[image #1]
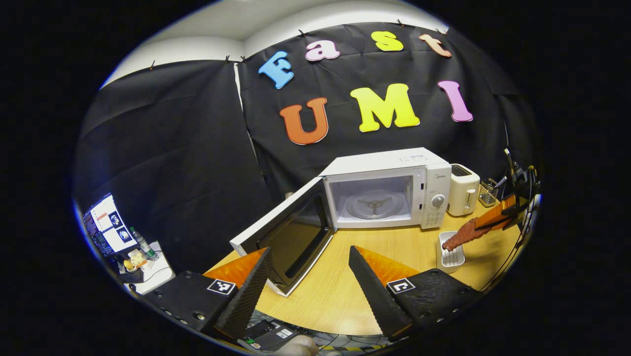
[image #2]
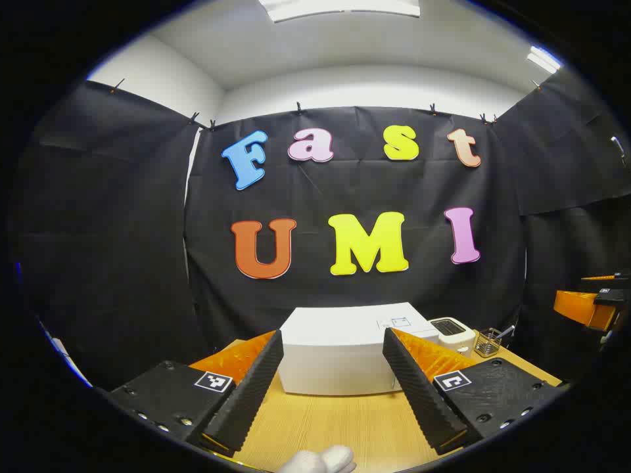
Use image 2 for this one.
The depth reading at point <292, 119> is 97.1 cm.
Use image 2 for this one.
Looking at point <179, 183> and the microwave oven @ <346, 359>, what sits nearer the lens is the microwave oven @ <346, 359>.
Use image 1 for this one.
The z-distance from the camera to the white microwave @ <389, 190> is 64.6 cm.
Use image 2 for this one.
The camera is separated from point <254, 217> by 92.7 cm.
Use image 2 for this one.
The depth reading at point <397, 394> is 38.3 cm.
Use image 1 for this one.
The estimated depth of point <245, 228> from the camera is 96.6 cm.
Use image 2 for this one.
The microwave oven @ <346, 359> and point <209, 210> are 90.2 cm apart.
